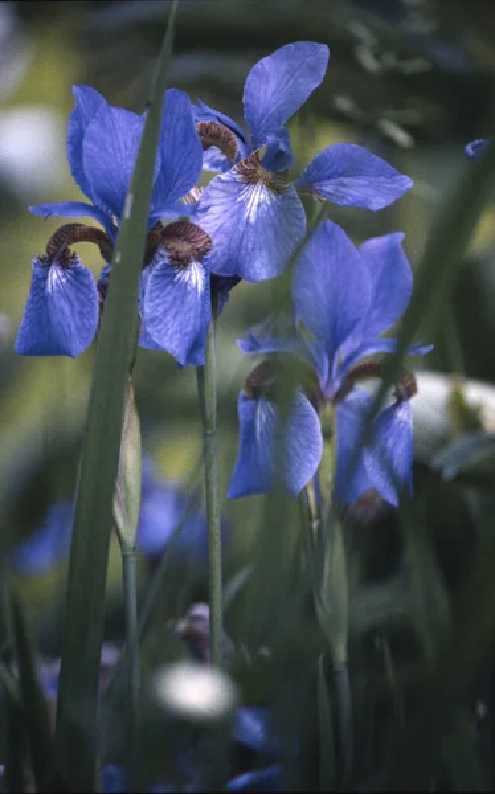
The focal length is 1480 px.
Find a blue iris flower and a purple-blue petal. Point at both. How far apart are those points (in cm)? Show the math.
Blue iris flower: pixel (332, 356), depth ≈ 44.5 cm
Purple-blue petal: pixel (331, 287), depth ≈ 43.7 cm
Difference across the image ≈ 2.0 cm
Depth difference = 44.5 − 43.7 = 0.8 cm
Distance = √(difference across the image² + depth difference²) = √(2.0² + 0.8²) = 2.2 cm
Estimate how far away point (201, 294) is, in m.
0.396
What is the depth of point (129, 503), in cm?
40.0
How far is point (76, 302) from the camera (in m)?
0.407
